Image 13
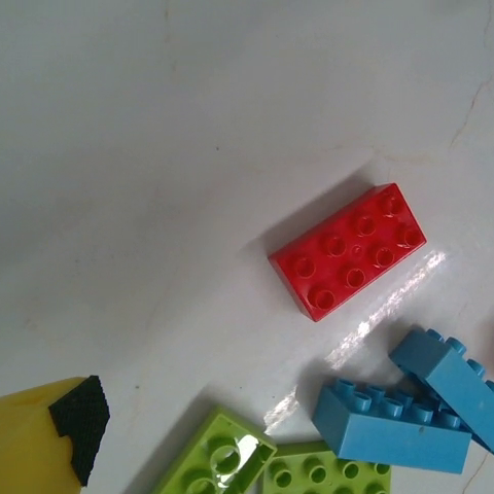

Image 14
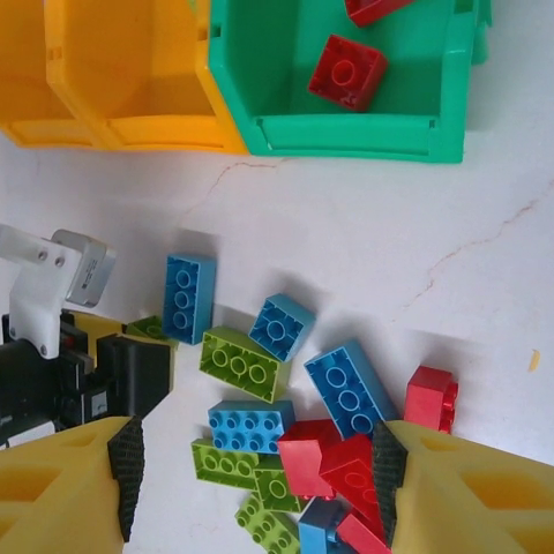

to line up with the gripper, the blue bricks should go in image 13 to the left.
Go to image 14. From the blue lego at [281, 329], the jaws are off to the left as seen in the photo.
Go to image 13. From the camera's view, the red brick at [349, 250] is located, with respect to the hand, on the right.
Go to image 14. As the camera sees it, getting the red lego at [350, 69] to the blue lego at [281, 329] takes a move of 3cm to the left, 15cm down and 6cm forward.
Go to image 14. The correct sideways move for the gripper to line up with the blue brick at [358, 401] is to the right.
